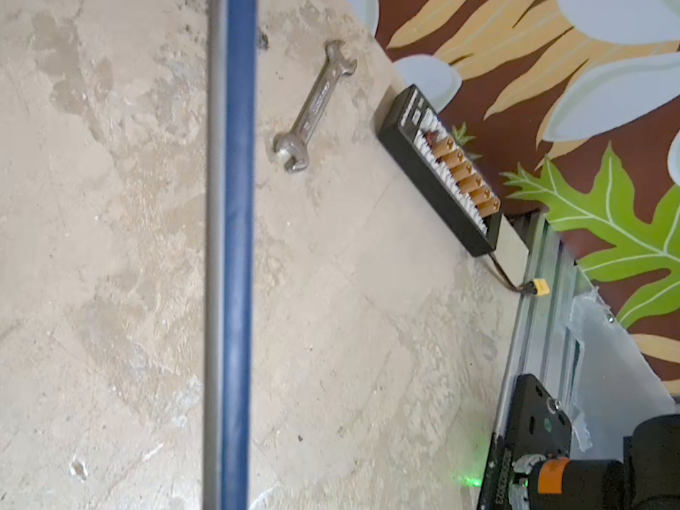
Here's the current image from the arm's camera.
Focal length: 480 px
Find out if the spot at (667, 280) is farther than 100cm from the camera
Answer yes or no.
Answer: No.
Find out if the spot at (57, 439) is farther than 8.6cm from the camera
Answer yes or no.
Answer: Yes.
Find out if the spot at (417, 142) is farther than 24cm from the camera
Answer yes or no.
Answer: Yes.
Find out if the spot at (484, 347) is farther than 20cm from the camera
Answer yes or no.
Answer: Yes.
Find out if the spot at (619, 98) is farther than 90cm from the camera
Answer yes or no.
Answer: No.
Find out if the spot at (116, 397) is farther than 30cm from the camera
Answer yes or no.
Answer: No.
